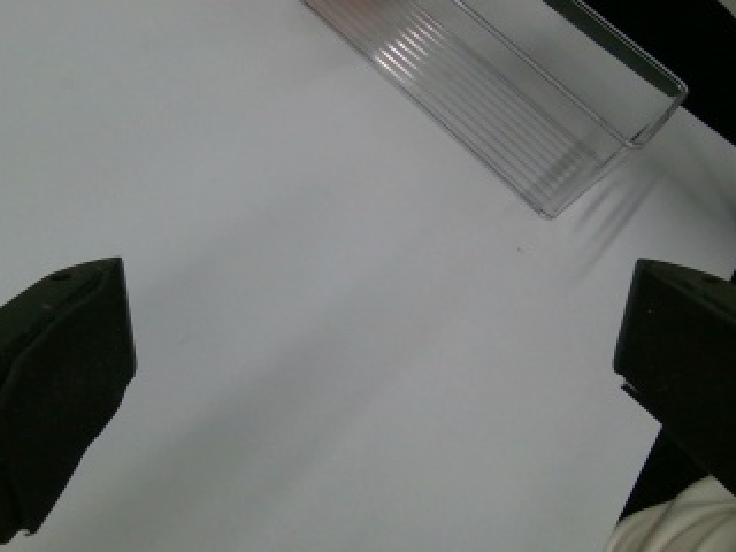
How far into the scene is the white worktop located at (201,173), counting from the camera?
26.1 centimetres

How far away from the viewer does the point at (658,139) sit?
42.9 centimetres

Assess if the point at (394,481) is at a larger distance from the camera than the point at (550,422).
No

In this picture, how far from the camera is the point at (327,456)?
21.3 centimetres

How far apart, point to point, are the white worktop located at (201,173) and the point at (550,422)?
22.3 centimetres

